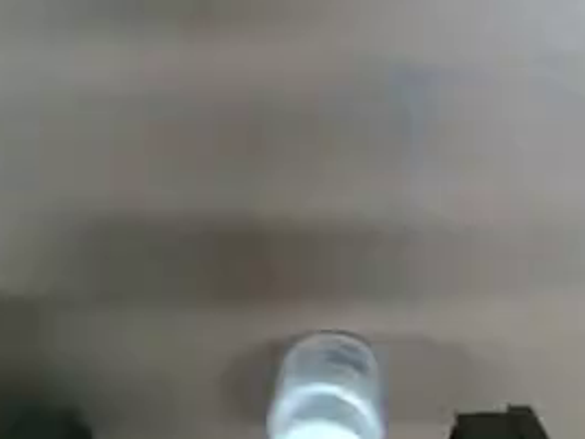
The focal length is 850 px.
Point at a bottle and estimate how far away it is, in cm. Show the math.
Location: (324, 426)
Edges: (267, 423), (385, 423)
Apparent size = 385 - 267 = 118 px
Actual size ~ 3.4 cm
Depth = focal length * actual size / apparent size = 850 * 3.4 / 118 = 24.5 cm
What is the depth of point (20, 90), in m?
0.28
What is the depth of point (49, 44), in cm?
27.1
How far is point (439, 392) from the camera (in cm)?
29.3
